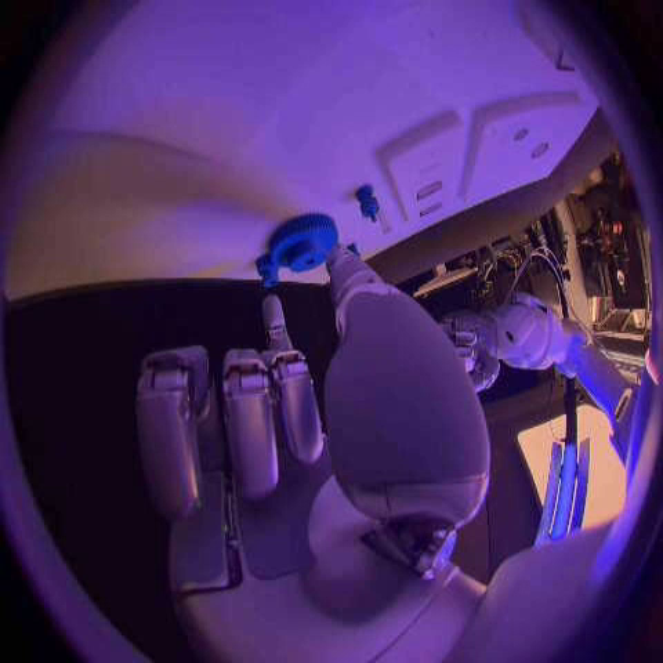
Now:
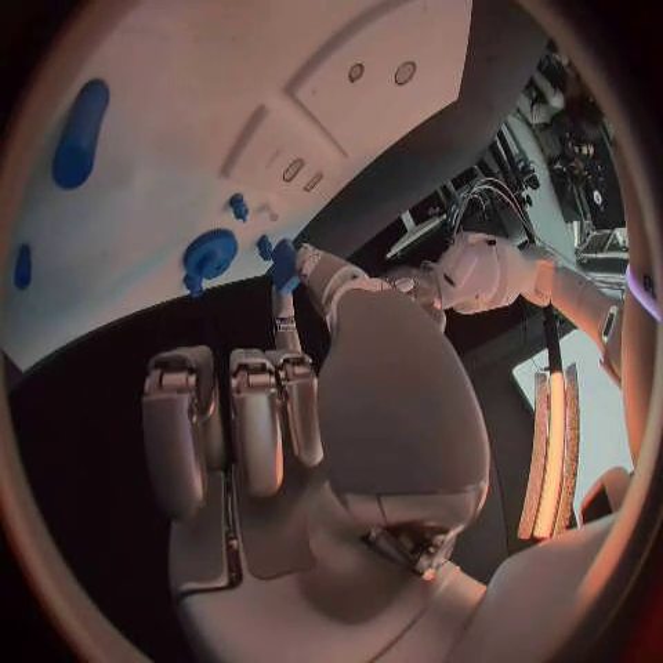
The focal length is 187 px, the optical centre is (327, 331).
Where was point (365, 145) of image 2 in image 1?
[477, 193]
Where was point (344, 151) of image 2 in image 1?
[465, 192]
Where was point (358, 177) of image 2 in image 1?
[451, 218]
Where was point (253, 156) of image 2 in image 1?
[420, 155]
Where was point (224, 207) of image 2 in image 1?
[348, 195]
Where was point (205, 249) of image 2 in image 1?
[304, 234]
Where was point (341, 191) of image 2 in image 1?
[433, 226]
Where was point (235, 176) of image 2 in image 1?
[392, 166]
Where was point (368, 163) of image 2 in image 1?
[466, 209]
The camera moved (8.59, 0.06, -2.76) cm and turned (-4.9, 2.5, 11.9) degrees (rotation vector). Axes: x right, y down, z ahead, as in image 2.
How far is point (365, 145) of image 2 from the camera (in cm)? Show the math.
Same point in image 1: (477, 193)
Lens distortion: too large to triangulate
Depth by eye ≈ 16.3 cm
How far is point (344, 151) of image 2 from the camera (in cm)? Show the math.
Same point in image 1: (465, 192)
Lens distortion: too large to triangulate
Depth by eye ≈ 15.6 cm
